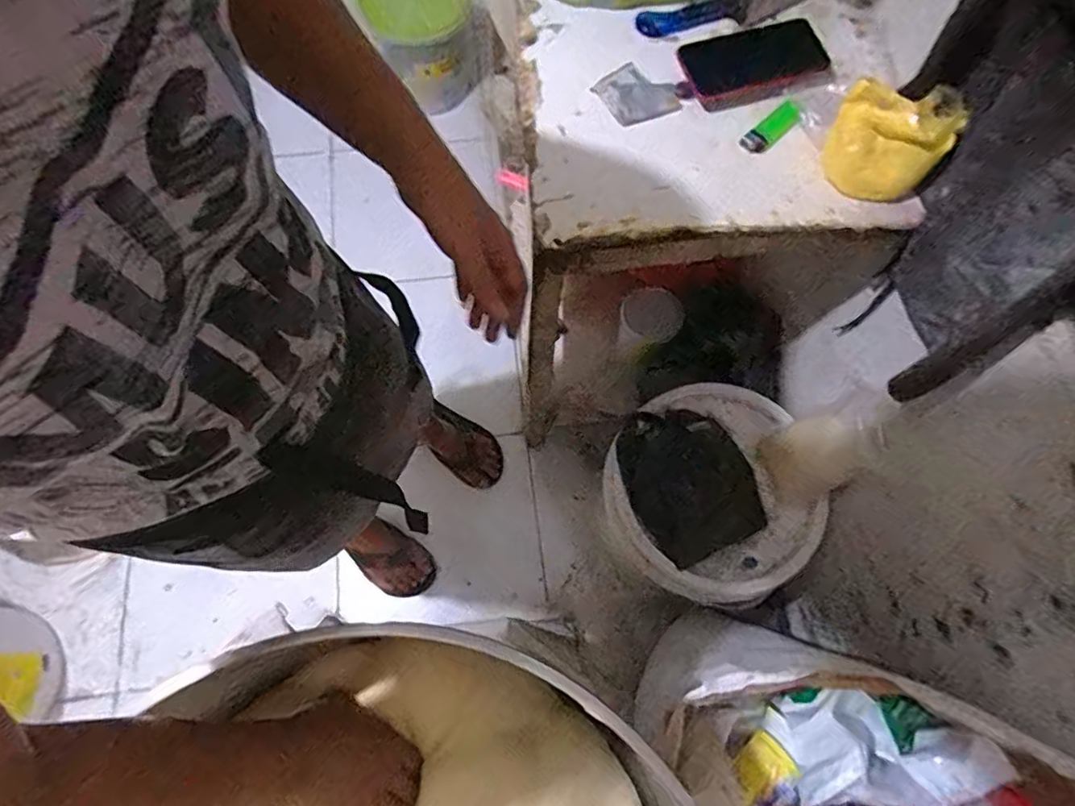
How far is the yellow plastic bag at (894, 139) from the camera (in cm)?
55.9
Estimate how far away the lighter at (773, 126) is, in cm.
60.6
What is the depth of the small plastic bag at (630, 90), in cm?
62.6
